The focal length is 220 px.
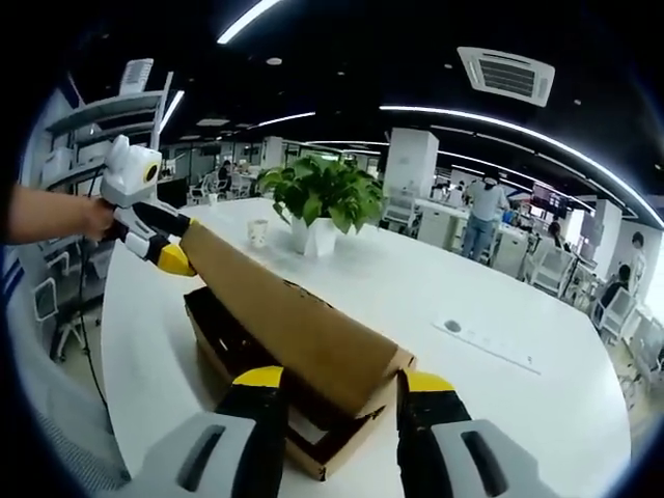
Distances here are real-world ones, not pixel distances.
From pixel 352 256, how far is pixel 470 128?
5.16 meters

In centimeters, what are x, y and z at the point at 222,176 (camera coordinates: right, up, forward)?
(-300.8, 228.9, 462.9)

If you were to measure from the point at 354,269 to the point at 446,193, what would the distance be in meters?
5.29

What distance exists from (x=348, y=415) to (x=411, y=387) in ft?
0.10

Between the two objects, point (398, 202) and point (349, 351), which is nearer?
point (349, 351)

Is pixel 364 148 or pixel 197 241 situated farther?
pixel 364 148

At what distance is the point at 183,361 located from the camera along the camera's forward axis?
25.0 cm

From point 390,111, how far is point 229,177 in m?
4.17

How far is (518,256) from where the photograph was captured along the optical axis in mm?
2253

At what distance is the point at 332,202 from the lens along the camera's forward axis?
585 mm

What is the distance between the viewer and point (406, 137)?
471.1cm

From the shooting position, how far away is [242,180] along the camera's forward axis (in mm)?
4711

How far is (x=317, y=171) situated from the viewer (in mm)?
497

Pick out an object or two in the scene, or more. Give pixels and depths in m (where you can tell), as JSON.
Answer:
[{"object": "table", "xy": [488, 384], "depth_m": 0.275}, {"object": "box", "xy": [233, 348]}]

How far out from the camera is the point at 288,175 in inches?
22.64

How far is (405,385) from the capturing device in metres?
0.09

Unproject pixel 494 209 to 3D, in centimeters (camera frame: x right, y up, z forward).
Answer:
(180.9, 69.0, 207.8)

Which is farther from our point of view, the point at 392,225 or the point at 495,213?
the point at 392,225
